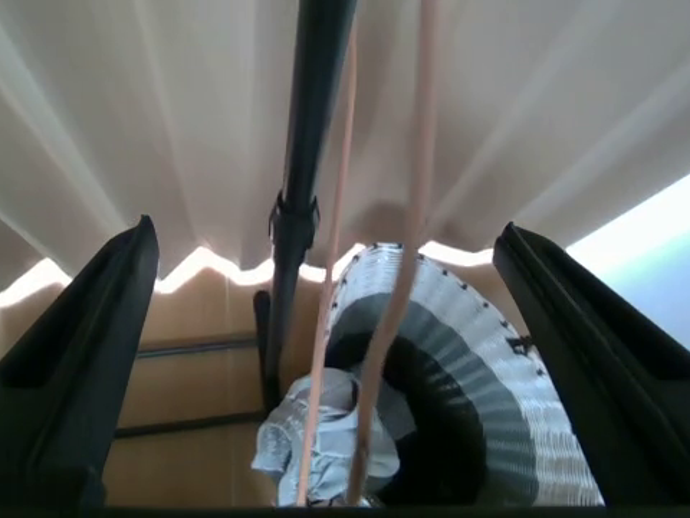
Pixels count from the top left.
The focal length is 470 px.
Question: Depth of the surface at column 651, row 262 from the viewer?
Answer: 936 mm or so.

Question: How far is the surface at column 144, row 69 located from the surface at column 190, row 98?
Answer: I'd say 78 mm.

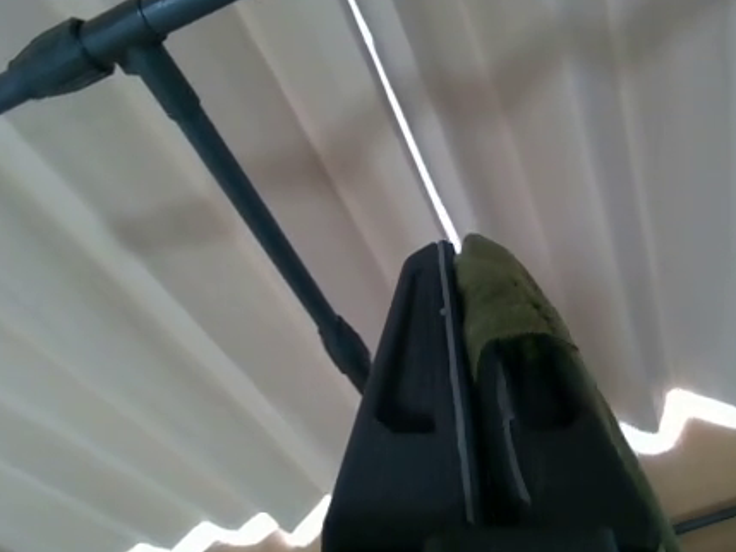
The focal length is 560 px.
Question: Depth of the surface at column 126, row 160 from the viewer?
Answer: 697 mm or so.

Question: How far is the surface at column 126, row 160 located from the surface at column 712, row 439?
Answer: I'd say 1173 mm.

